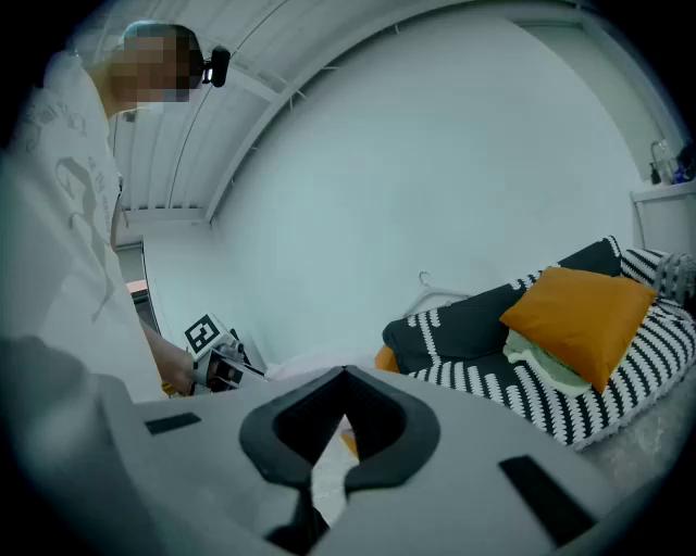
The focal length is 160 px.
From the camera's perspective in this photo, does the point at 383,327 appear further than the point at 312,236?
No

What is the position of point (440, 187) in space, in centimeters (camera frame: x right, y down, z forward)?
(48.5, -49.3, 73.3)

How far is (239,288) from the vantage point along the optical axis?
1.951m

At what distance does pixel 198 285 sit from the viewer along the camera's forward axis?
1.608 m

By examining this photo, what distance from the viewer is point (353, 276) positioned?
1.073m

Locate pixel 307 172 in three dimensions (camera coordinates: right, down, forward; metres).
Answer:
(-0.334, -0.862, 1.145)

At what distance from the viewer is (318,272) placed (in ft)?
3.996

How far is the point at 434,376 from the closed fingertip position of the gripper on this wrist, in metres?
0.857

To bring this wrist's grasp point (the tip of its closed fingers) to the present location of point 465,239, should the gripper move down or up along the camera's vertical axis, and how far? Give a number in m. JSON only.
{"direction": "up", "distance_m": 0.261}

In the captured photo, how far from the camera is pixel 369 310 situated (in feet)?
3.439

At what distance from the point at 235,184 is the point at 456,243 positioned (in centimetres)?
252.8

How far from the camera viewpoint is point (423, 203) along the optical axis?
796mm

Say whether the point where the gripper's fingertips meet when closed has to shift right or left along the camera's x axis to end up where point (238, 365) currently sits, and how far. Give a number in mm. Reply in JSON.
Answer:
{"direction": "left", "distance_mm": 159}

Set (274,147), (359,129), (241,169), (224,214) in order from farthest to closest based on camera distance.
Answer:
(224,214)
(241,169)
(274,147)
(359,129)

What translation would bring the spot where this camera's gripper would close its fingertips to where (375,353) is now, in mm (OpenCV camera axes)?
(188, 447, 949)

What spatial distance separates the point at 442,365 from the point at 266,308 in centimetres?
165.5

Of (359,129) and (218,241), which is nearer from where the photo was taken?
(359,129)

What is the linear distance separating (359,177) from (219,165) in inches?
68.58

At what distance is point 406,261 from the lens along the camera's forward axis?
894mm

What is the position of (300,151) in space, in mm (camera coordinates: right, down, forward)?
(-410, -1092, 1148)

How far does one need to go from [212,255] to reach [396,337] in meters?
2.443

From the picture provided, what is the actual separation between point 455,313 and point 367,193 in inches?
33.56

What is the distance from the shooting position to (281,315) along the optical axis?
1525 mm

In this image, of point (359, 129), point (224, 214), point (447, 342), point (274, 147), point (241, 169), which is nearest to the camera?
point (447, 342)

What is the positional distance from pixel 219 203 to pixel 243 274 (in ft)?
4.202

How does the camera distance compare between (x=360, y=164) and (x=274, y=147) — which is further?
(x=274, y=147)

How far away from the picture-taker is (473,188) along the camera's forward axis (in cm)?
65.0
